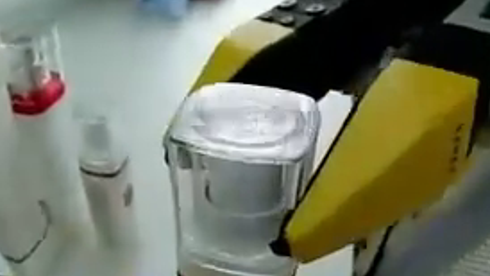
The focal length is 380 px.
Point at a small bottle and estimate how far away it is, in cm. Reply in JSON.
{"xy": [104, 162], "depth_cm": 22.2}
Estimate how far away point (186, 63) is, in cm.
55.4
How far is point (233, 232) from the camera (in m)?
0.074
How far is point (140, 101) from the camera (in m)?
0.459
